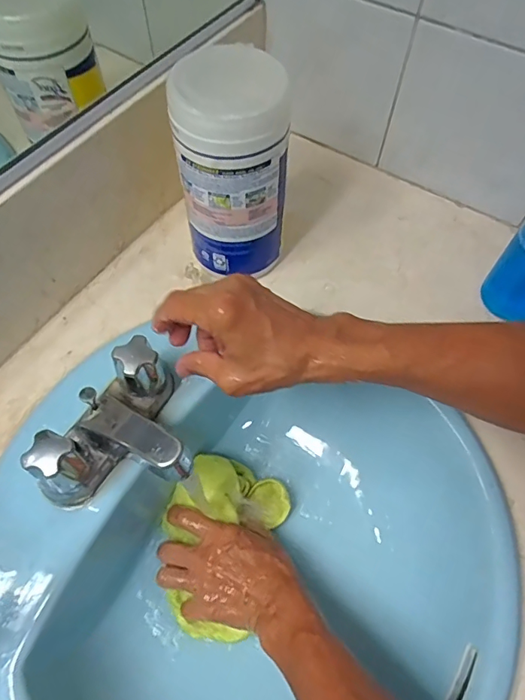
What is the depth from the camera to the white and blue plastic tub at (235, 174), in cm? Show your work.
Edges: (223, 44), (242, 274)
Real span parallel to the image plane ≈ 23.5 cm
Span in pixels = √((242 - 223)² + (274 - 44)²) = 231 px
Focal length ≈ 470 px
Depth = focal length × real span / span in pixels = 470 × 23.5 / 231 = 47.8 cm
